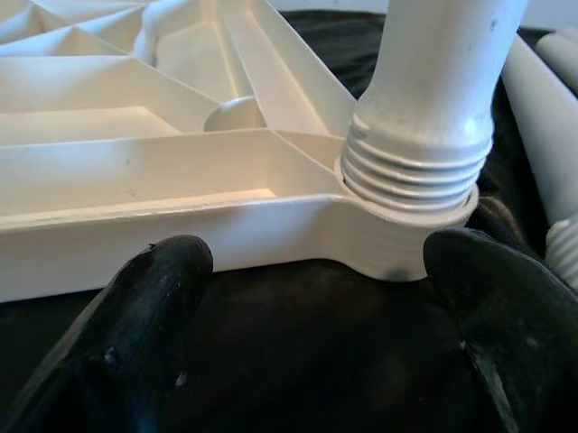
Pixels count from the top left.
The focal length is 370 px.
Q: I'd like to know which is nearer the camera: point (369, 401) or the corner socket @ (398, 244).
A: Point (369, 401) is nearer the lens.
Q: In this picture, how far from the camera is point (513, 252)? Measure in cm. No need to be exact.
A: That's 8 centimeters.
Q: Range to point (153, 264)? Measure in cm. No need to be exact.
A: Looks like 7 centimeters.
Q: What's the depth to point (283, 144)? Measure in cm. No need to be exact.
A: It's roughly 16 centimeters from the lens.
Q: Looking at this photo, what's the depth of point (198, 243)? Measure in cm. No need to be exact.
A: I'd say 9 centimeters.
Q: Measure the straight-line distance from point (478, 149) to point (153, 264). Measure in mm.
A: roughly 101 millimeters
